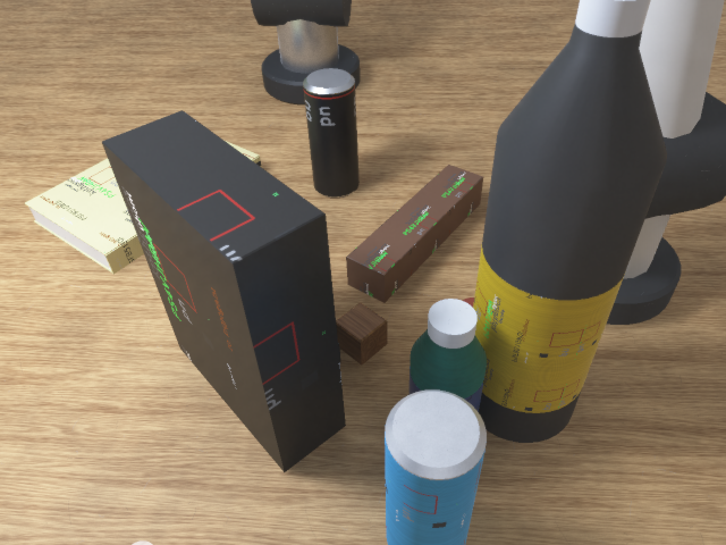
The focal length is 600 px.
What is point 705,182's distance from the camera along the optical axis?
1.476ft

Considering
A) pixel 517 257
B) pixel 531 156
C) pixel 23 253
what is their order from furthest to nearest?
pixel 23 253, pixel 517 257, pixel 531 156

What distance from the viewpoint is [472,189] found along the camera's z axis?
627 millimetres

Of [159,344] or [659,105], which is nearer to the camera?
[659,105]

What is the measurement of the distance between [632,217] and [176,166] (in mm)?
259

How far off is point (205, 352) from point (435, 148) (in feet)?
1.40

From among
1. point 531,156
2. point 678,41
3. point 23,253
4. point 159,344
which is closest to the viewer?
point 531,156

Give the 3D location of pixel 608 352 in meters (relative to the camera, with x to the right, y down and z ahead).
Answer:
(0.210, 0.068, 0.510)

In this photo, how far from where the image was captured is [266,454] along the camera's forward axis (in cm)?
45.0

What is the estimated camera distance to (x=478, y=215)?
652 millimetres

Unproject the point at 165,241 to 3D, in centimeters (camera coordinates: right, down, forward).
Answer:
(-12.6, -2.0, 38.0)

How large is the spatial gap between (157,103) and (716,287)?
745 mm

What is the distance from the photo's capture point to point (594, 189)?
0.29m

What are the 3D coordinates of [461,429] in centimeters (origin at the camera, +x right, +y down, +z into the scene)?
(5.1, 8.1, 30.8)

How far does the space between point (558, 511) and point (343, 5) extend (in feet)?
2.10

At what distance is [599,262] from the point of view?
0.33 meters

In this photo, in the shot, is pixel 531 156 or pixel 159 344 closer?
pixel 531 156

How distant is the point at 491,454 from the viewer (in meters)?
0.44

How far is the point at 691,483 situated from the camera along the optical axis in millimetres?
423

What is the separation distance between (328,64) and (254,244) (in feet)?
1.99

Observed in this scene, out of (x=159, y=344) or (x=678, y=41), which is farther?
(x=159, y=344)

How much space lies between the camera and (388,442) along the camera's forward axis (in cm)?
30.8

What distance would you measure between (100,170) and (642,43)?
573 millimetres
